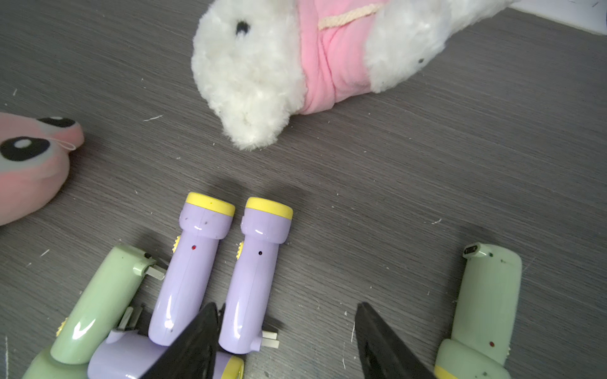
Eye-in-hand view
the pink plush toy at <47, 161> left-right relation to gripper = left
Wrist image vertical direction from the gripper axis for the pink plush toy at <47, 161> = up
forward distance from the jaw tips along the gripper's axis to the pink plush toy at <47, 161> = 113 millimetres
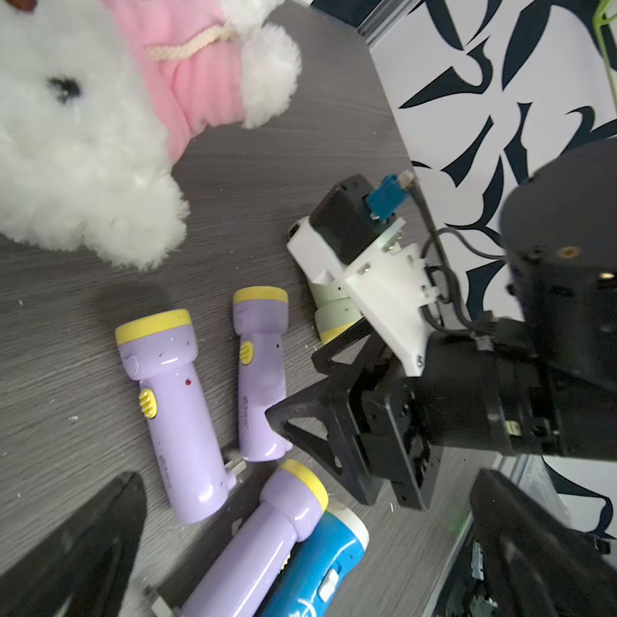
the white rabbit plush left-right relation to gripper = left
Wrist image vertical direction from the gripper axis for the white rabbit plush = up
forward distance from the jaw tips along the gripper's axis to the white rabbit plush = 105 millimetres
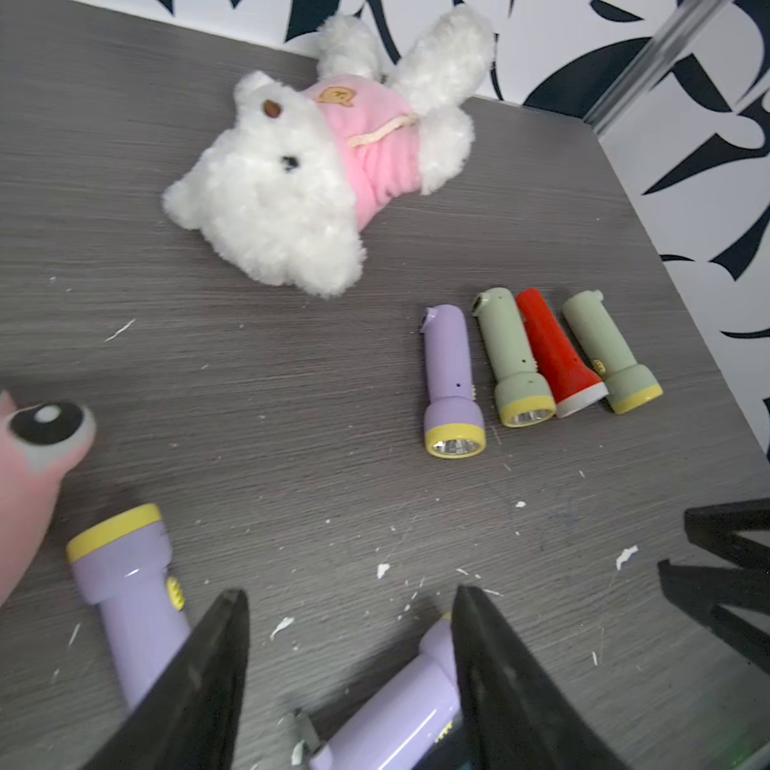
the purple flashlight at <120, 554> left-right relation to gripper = left
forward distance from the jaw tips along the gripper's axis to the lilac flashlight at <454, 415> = 208 millimetres
